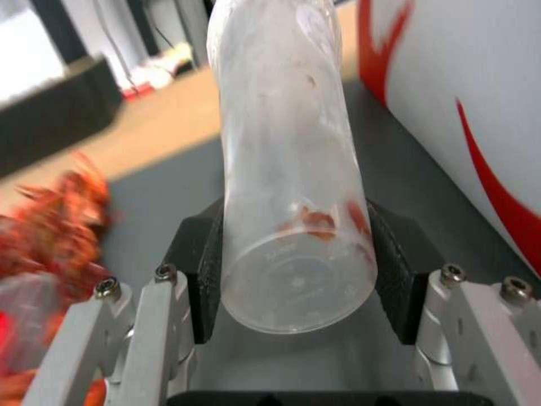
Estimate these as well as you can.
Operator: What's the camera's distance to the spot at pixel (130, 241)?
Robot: 26.0 centimetres
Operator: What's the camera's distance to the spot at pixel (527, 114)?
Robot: 9.9 centimetres
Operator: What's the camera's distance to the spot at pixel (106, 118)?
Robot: 45.7 centimetres
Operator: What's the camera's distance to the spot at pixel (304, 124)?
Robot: 10.8 centimetres
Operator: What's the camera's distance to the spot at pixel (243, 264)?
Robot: 10.0 centimetres
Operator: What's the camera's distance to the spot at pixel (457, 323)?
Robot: 7.4 centimetres
